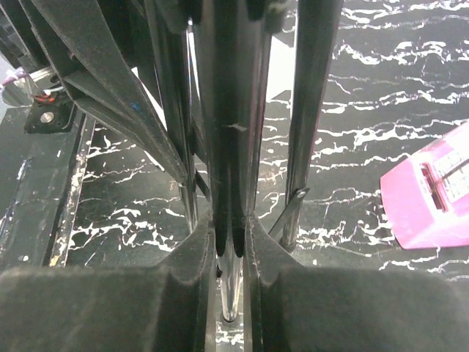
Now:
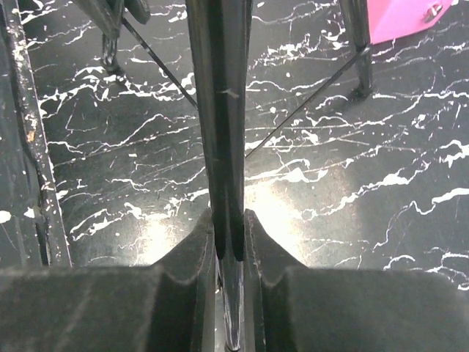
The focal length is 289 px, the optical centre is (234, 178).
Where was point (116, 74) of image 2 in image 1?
[148, 221]
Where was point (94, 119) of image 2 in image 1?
[112, 263]
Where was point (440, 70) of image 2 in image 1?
out of view
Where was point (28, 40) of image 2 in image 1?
[86, 172]
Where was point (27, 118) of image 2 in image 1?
[57, 243]
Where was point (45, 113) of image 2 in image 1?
[73, 244]
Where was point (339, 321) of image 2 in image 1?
on the gripper
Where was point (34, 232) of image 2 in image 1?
out of view
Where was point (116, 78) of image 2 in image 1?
[147, 225]
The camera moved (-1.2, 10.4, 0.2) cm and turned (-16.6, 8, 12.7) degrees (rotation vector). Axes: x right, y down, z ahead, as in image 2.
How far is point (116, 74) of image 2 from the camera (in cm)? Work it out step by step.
In image 1: (148, 221)
Lens distortion: small
Without the rotation = (148, 221) rotated by (16.6, -8, -12.7) degrees = (106, 161)
Parallax in y = 161 − 74 = 87 px
Pixels from centre = 161 − 178 = -17 px
Depth = (focal length × move down − pixels from centre × move ahead) / parallax = (289 × 10.4 − (-17) × 0.2) / 87 = (3005.6 − (-3.4)) / 87 = 3009 / 87 = 34.6 cm
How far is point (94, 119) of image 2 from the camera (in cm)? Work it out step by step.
In image 1: (112, 263)
Lens distortion: small
Without the rotation = (112, 263) rotated by (16.6, -8, -12.7) degrees = (83, 209)
Parallax in y = 209 − 119 = 90 px
Pixels from centre = 209 − 178 = 31 px
Depth = (focal length × move down − pixels from centre × move ahead) / parallax = (289 × 10.4 − 31 × 0.2) / 90 = (3005.6 − 6.2) / 90 = 2999.4 / 90 = 33.3 cm
